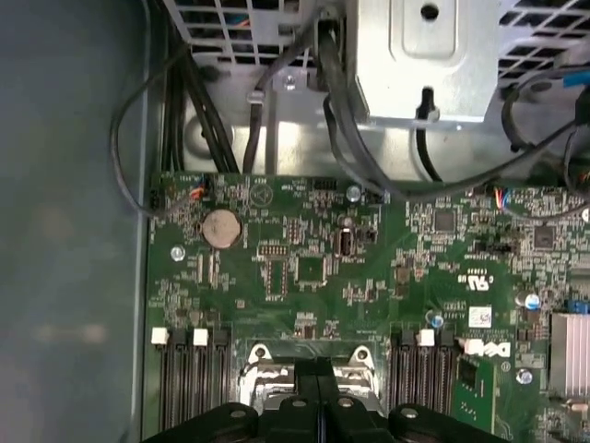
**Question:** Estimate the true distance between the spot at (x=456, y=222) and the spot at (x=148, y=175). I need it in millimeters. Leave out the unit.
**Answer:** 171

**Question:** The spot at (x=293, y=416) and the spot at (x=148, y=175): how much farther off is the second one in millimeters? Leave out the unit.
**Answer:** 98

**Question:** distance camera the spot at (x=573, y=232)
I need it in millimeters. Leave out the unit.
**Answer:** 206

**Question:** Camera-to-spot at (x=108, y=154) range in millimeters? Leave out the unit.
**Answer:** 154

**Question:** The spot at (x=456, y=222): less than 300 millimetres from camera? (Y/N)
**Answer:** Y

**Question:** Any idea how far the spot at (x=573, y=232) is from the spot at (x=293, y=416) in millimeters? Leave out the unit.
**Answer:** 199

